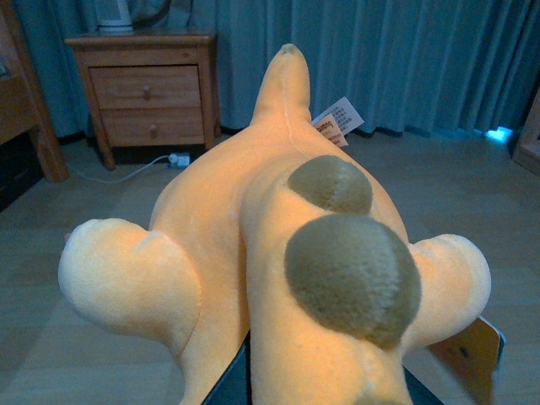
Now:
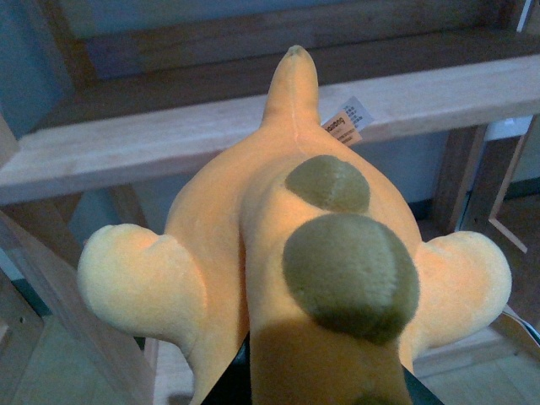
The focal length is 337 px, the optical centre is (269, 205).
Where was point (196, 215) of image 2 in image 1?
moved
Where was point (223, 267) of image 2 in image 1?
moved
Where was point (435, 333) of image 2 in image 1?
moved
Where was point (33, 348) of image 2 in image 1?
hidden
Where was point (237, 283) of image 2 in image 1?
moved
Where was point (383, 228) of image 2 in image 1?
on the gripper
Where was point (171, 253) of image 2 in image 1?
moved
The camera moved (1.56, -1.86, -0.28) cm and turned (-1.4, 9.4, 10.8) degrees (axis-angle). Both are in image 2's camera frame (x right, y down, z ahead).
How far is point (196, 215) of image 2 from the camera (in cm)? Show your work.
Same point in image 1: it moved, so can't triangulate
Estimated depth ≈ 13.1 cm
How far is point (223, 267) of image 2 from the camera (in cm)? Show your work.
Same point in image 1: it moved, so can't triangulate
Estimated depth ≈ 11.9 cm
